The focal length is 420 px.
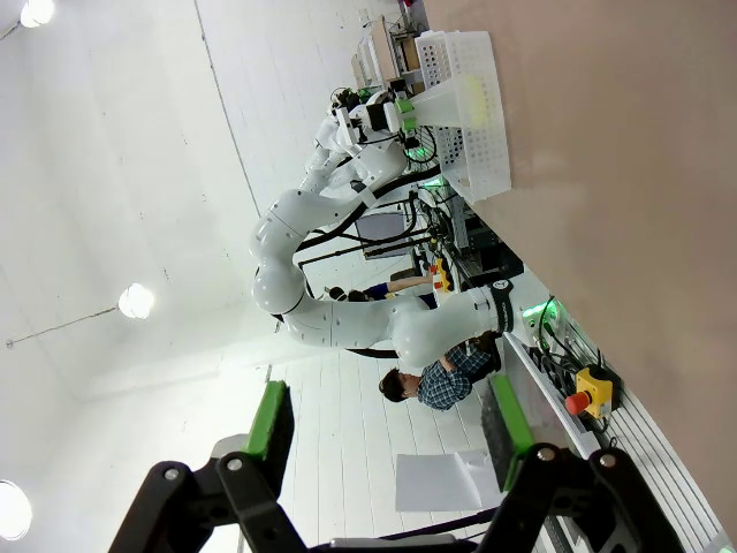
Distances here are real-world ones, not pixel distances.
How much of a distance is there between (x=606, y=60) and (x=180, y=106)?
429.7 cm

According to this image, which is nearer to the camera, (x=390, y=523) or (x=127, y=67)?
(x=390, y=523)

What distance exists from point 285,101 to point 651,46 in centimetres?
423.2

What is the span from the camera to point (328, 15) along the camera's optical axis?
364.4 cm

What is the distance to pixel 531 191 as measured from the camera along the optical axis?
590 millimetres

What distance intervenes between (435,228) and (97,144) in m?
3.662

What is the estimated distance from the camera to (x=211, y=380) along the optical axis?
3744 millimetres

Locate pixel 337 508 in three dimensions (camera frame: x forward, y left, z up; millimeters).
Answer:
(2406, 206, -1440)

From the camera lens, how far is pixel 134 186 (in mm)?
3906

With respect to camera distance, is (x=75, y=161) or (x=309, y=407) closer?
(x=309, y=407)

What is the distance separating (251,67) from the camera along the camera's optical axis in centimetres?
370.2

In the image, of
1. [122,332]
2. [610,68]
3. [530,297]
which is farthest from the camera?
[122,332]

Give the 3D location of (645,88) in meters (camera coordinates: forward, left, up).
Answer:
(0.265, -0.227, 0.161)

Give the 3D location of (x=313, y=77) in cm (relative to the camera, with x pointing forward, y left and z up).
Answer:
(392.4, 57.9, 211.0)

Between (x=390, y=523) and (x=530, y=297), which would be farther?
(x=390, y=523)

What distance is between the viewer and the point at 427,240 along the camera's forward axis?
8.156 feet

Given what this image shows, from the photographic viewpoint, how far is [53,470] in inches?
108.30

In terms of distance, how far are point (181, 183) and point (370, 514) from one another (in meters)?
3.630

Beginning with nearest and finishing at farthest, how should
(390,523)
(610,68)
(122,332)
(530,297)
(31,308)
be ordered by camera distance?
(610,68), (530,297), (390,523), (31,308), (122,332)

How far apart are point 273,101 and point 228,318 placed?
97.61 inches

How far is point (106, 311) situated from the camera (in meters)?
4.358

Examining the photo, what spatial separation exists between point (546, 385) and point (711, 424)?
0.719m

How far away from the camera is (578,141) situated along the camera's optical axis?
408 mm
